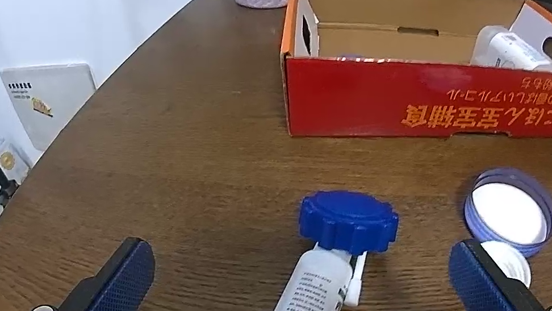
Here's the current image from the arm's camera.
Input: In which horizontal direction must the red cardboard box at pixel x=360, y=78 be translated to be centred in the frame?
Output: Left.
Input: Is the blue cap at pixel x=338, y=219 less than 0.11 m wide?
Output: Yes.
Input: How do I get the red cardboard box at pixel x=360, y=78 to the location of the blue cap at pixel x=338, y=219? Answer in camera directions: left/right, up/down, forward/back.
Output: Left by 0.022 m, down by 0.079 m, back by 0.067 m.
